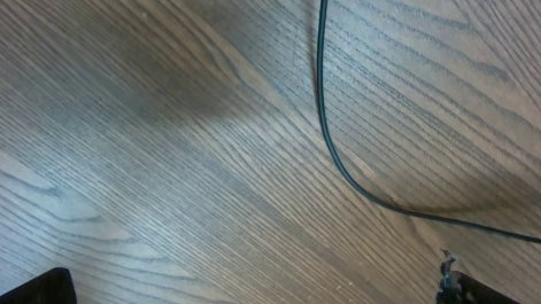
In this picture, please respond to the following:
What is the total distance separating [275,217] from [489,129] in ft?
0.598

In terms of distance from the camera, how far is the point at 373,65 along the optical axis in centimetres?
26.6

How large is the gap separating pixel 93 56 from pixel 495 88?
0.288 m

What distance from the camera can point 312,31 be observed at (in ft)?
0.827

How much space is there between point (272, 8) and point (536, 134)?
0.233m

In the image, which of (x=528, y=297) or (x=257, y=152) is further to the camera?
(x=528, y=297)

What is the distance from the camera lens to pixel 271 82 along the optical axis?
10.27 inches

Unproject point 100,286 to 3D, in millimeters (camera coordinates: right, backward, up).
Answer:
(-141, -303, -112)

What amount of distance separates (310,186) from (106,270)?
7.07 inches

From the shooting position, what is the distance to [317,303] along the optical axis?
0.338 metres

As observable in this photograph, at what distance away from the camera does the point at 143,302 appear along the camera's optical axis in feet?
1.032

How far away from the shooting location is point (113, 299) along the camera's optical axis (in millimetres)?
310

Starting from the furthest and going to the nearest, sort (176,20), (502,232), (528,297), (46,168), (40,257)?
(528,297) > (502,232) > (40,257) > (46,168) > (176,20)

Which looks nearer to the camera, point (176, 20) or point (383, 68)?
point (176, 20)

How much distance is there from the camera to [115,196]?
27.7 cm

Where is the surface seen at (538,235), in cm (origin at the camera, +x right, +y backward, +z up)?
(24.2, -34.0, -7.6)

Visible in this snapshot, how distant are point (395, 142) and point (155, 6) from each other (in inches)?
7.76

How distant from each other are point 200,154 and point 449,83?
0.191 m

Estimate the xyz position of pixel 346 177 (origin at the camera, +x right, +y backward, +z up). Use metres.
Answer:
(0.059, -0.292, -0.020)

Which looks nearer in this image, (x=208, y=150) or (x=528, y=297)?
(x=208, y=150)

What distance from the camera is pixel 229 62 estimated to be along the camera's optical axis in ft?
0.828

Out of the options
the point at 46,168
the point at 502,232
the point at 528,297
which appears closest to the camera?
the point at 46,168

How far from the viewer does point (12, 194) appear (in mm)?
266
